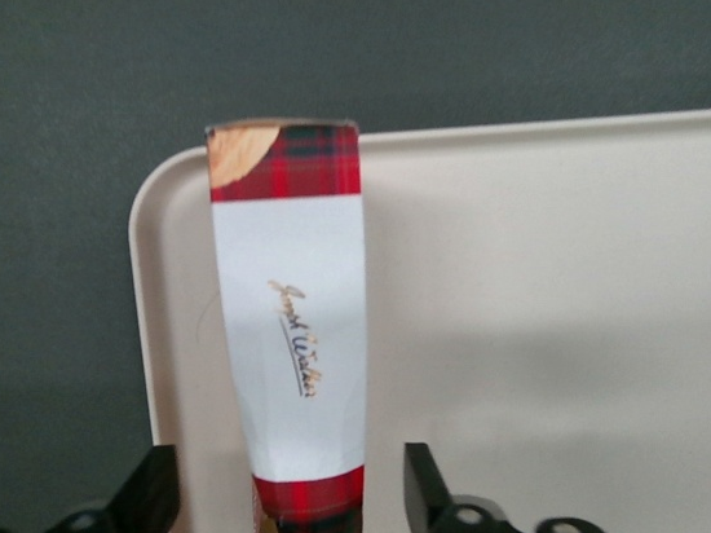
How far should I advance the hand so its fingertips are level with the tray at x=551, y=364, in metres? It's 0.056 m.
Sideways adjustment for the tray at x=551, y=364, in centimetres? Best guess: 11.2 cm to the right.
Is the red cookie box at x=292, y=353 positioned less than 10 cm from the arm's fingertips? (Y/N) Y.
